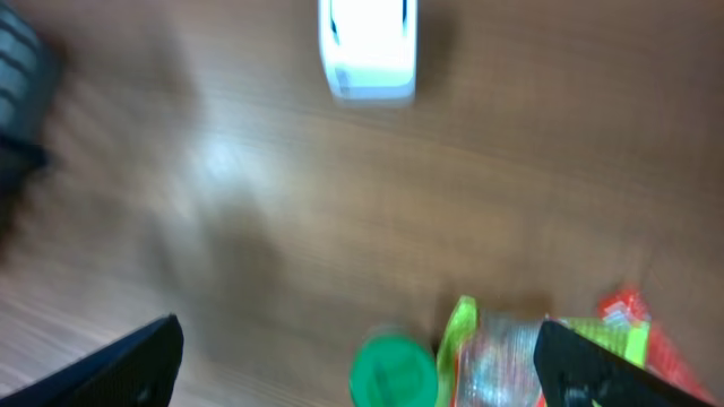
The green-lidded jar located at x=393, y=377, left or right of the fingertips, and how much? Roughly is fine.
24 mm to the right.
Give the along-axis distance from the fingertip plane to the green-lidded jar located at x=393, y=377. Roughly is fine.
117 mm.
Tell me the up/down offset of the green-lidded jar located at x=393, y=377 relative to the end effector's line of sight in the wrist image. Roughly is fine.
154 mm down.
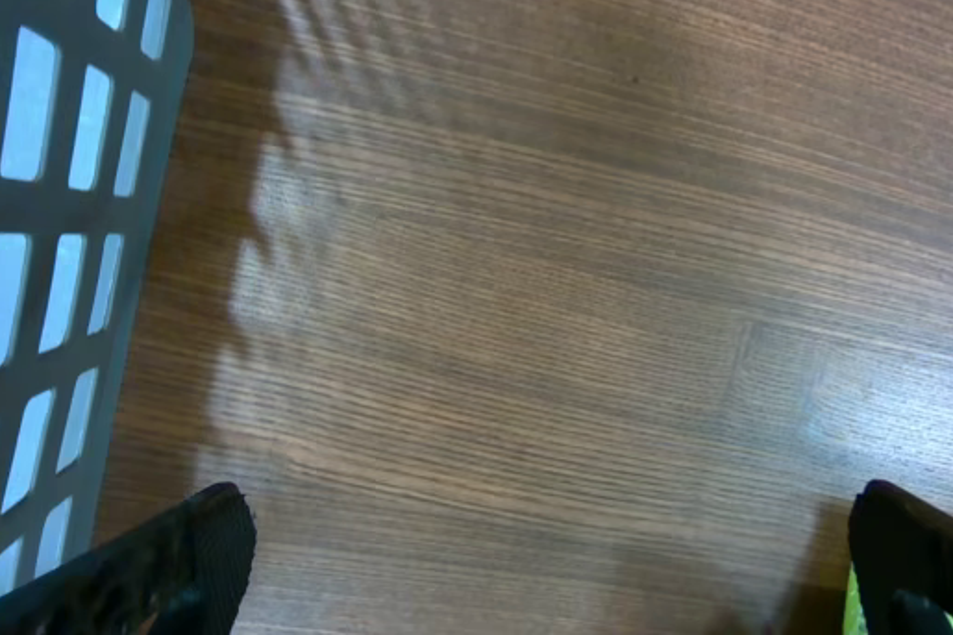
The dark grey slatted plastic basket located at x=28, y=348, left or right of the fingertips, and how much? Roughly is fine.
123 mm to the left.
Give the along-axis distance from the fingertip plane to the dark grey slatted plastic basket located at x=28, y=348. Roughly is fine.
49 mm.
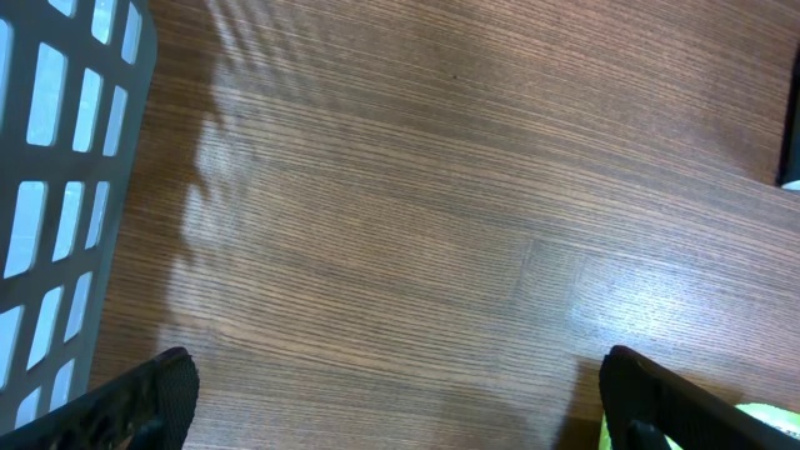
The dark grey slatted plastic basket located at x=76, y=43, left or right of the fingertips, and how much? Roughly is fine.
109 mm to the left.
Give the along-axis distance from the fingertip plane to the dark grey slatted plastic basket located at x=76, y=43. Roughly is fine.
78 mm.
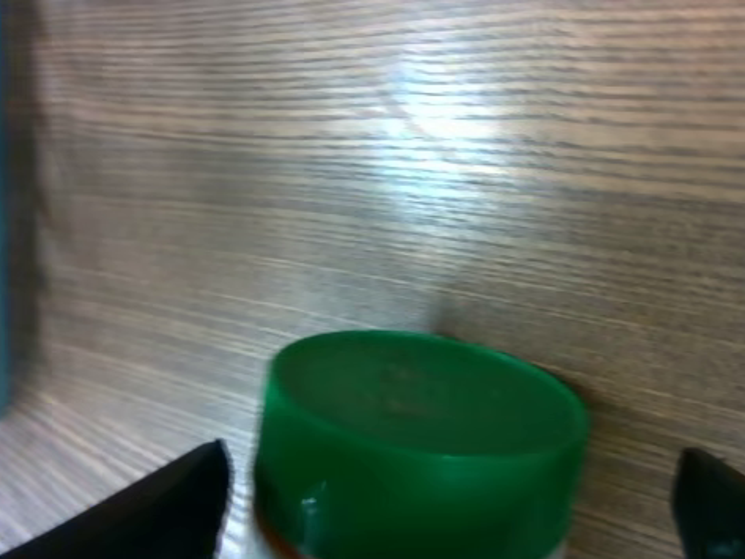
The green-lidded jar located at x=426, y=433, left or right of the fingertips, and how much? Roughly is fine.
4 mm to the left.
